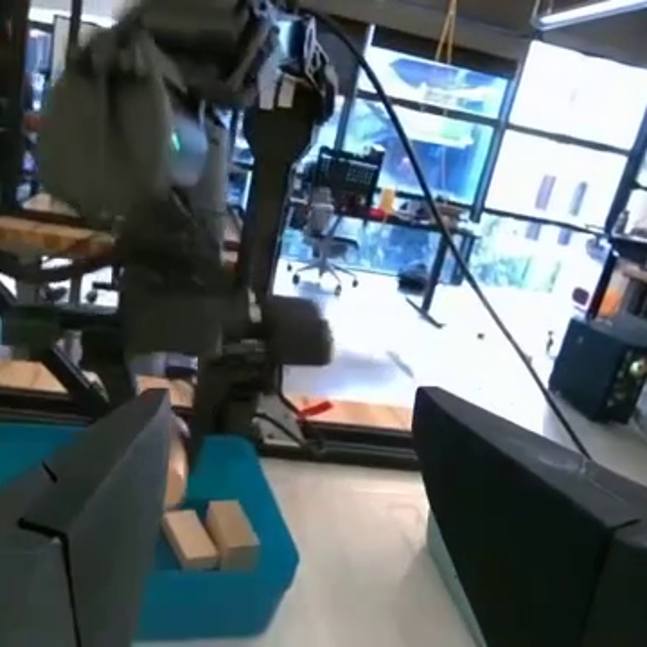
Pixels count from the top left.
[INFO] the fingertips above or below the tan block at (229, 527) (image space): above
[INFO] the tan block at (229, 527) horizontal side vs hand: left
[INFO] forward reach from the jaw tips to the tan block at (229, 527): 30.8 cm
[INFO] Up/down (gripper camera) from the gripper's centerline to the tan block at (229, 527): down
